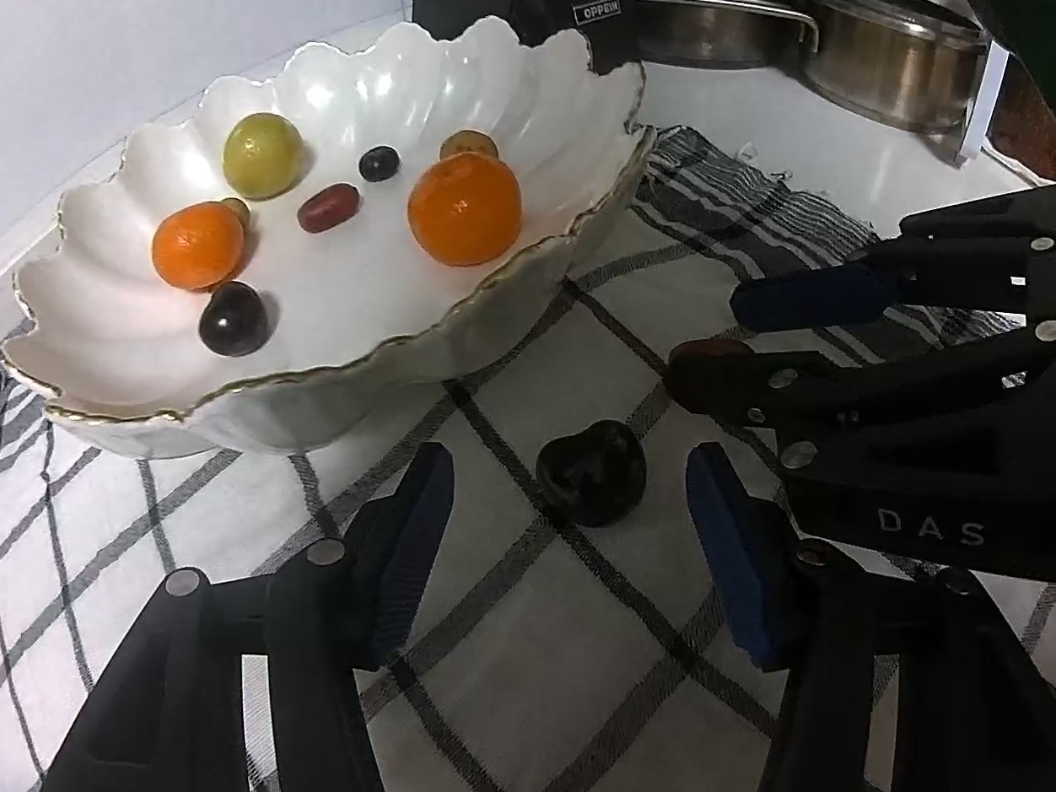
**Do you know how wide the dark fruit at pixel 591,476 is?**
28 millimetres

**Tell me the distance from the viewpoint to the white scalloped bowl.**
187 millimetres

